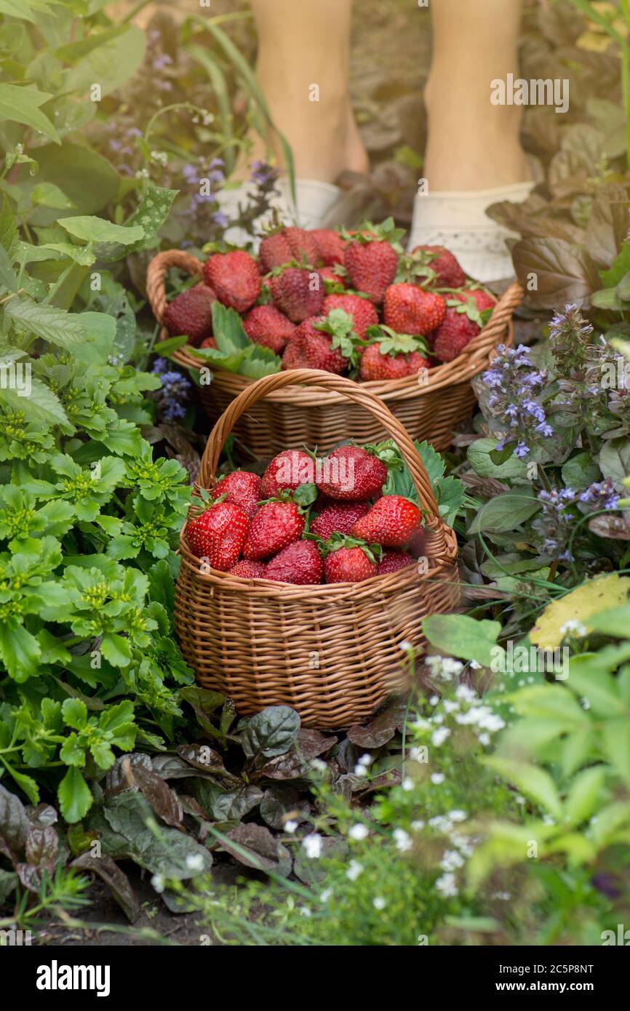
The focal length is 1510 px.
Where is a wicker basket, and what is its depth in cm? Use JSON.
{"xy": [332, 407], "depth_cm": 111.0}
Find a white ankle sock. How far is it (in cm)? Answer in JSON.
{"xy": [468, 228], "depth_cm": 130.3}
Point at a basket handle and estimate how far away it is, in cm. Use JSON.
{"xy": [328, 385], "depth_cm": 95.7}
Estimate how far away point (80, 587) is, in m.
0.92
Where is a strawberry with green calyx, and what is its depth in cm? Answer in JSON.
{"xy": [373, 259], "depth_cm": 116.3}
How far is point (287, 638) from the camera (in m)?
0.95
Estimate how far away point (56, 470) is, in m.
0.96
